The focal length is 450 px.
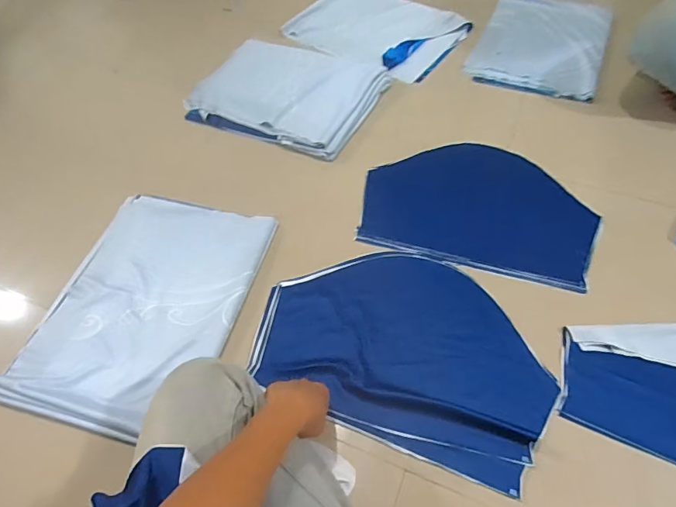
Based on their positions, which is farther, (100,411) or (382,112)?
(382,112)

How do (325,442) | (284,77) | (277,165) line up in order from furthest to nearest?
(284,77), (277,165), (325,442)

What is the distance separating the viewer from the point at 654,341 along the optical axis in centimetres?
64.8

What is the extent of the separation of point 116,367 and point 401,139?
68.3 centimetres

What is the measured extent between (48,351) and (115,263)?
6.83 inches

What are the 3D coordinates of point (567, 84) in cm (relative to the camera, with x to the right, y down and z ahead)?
(53.2, -39.3, 103.8)

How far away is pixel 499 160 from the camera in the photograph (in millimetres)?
879

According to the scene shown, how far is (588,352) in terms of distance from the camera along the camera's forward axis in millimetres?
659

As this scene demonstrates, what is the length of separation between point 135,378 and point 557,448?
22.85 inches

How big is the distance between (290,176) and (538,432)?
625mm

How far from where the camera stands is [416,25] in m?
1.201

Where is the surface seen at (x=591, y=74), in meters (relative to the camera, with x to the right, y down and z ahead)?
(0.593, -0.421, 1.051)

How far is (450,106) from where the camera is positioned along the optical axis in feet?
3.352

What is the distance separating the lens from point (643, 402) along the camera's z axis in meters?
0.616

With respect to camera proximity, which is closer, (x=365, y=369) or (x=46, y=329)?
(x=365, y=369)

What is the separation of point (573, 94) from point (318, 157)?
59.9cm

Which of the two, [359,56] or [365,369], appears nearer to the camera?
[365,369]

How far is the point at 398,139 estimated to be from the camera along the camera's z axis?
94.8cm

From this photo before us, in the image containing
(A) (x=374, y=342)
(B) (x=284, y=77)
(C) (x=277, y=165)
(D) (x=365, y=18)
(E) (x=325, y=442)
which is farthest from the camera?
(D) (x=365, y=18)

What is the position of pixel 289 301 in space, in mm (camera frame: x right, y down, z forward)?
(-78, 76, 716)

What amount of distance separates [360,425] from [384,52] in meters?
0.921

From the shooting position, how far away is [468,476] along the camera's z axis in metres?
0.570

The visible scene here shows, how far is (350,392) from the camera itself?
0.626 metres
